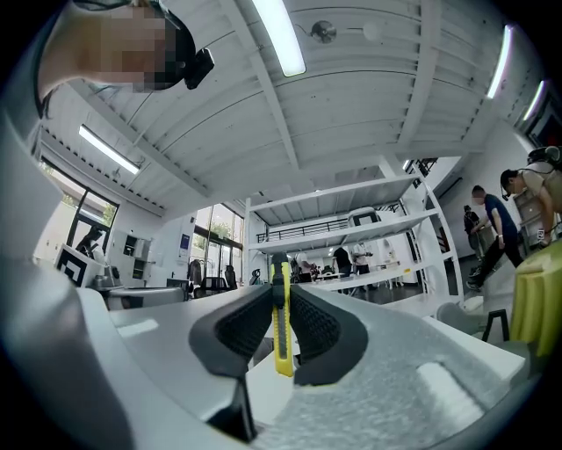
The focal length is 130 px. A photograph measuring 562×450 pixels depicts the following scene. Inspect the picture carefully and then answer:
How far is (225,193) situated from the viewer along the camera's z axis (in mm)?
2372

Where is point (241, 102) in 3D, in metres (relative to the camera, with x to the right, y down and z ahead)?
(-0.457, -1.322, 1.166)

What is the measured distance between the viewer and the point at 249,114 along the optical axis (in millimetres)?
1319

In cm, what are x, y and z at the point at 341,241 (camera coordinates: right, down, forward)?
(66.6, 23.6, 140.7)

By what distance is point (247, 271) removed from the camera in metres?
1.143

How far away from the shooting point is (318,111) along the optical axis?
1335mm

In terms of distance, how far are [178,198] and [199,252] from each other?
2.386 meters

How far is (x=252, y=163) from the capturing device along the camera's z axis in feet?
6.723

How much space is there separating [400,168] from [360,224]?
1317 mm

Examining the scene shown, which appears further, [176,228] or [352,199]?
[176,228]

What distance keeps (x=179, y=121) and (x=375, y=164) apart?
287.6cm

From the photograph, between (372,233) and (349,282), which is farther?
(372,233)

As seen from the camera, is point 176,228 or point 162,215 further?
point 176,228

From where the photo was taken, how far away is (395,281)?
9.213 ft

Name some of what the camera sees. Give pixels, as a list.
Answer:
- utility knife [282, 325]

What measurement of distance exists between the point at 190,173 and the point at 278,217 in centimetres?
181.3

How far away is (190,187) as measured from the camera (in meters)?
2.130

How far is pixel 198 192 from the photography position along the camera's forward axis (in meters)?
2.277
